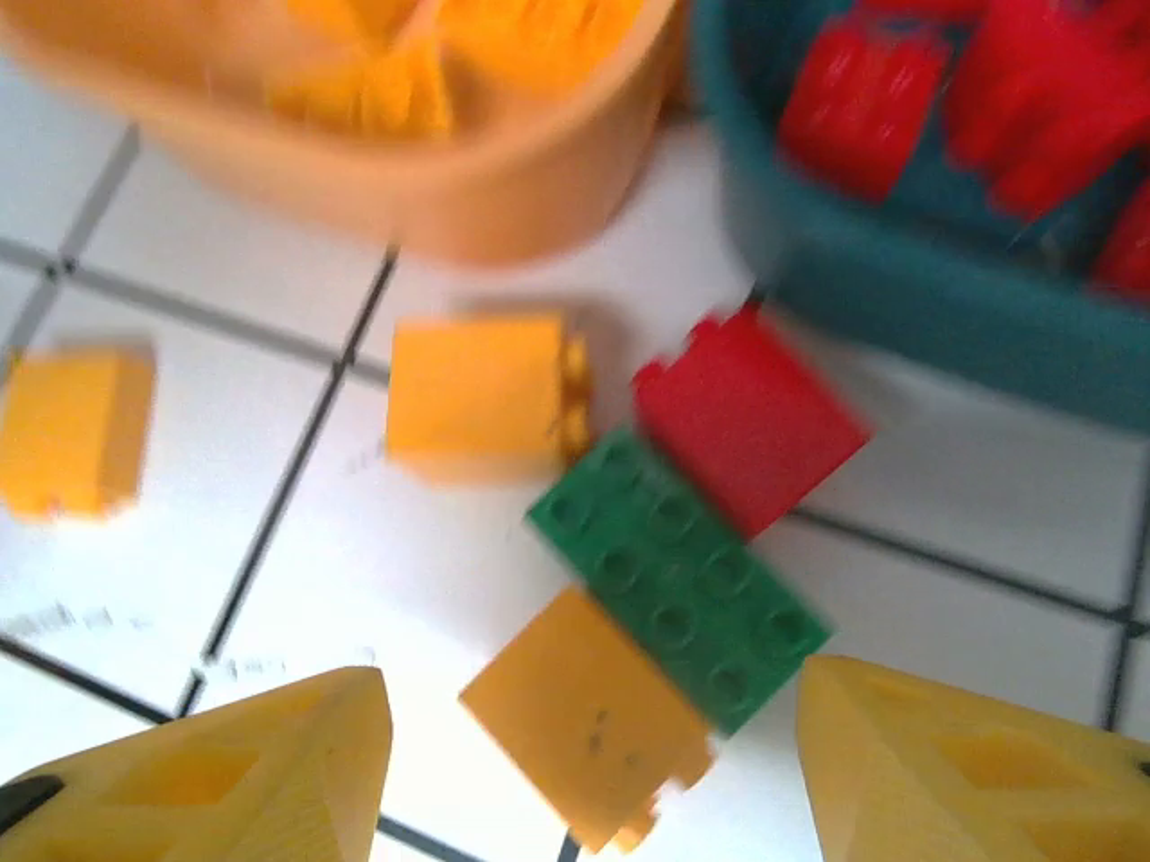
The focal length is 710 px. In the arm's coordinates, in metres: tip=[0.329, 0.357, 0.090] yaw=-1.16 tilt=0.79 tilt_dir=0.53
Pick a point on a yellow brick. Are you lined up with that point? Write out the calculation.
Yellow brick: pixel (597, 728)
Going straight down, the gripper lands at: (615, 693)
Error right in the image ~ -0.003 m
Error up in the image ~ -0.007 m
Image right, in the arm's axes = (cos(yaw), sin(yaw)) = (cos(-1.16), sin(-1.16)) = (0.399, -0.917)
Image up, in the arm's axes = (-sin(yaw), cos(yaw)) = (0.917, 0.399)
Move = error right * image right + error up * image up = -0.003 * (0.399, -0.917) + (-0.007) * (0.917, 0.399) = (-0.008, 0.000) m
Goal = tip + move = (0.329, 0.357) + (-0.008, 0.000) = (0.321, 0.357) m
Distance to move = sqrt((-0.008)**2 + 0.000**2) = 0.008 m
Lined up (within 0.02 m)? 0.008 < 0.02, so yes
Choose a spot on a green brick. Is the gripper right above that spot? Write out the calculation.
Green brick: pixel (665, 564)
Going straight down, the gripper lands at: (615, 693)
Error right in the image ~ 0.011 m
Error up in the image ~ 0.025 m
Image right, in the arm's axes = (cos(yaw), sin(yaw)) = (cos(-1.16), sin(-1.16)) = (0.399, -0.917)
Image up, in the arm's axes = (-sin(yaw), cos(yaw)) = (0.917, 0.399)
Move = error right * image right + error up * image up = 0.011 * (0.399, -0.917) + 0.025 * (0.917, 0.399) = (0.027, 0.000) m
Goal = tip + move = (0.329, 0.357) + (0.027, 0.000) = (0.356, 0.357) m
Distance to move = sqrt(0.027**2 + 0.000**2) = 0.027 m
Lined up (within 0.02 m)? 0.027 >= 0.02, so no
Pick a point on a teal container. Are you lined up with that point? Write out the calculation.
Teal container: pixel (928, 277)
Going straight down, the gripper lands at: (615, 693)
Error right in the image ~ 0.056 m
Error up in the image ~ 0.063 m
Image right, in the arm's axes = (cos(yaw), sin(yaw)) = (cos(-1.16), sin(-1.16)) = (0.399, -0.917)
Image up, in the arm's axes = (-sin(yaw), cos(yaw)) = (0.917, 0.399)
Move = error right * image right + error up * image up = 0.056 * (0.399, -0.917) + 0.063 * (0.917, 0.399) = (0.080, -0.026) m
Goal = tip + move = (0.329, 0.357) + (0.080, -0.026) = (0.409, 0.331) m
Distance to move = sqrt(0.080**2 + (-0.026)**2) = 0.084 m
Lined up (within 0.02 m)? 0.084 >= 0.02, so no
